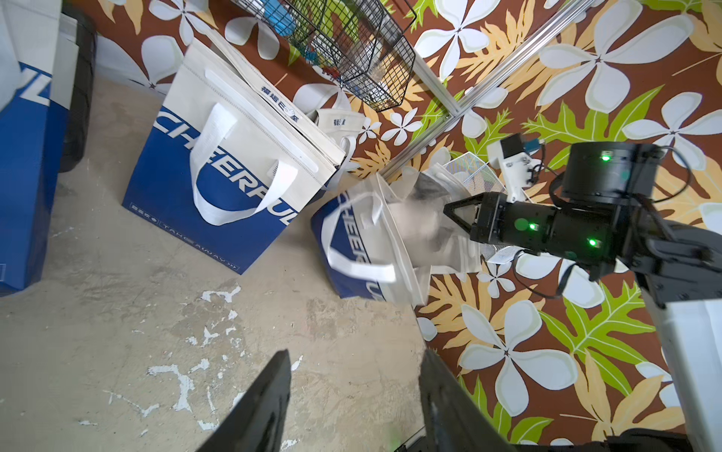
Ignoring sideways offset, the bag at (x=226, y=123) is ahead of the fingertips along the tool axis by 238 millimetres.
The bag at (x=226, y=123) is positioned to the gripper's left.
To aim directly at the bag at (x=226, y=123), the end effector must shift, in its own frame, up.
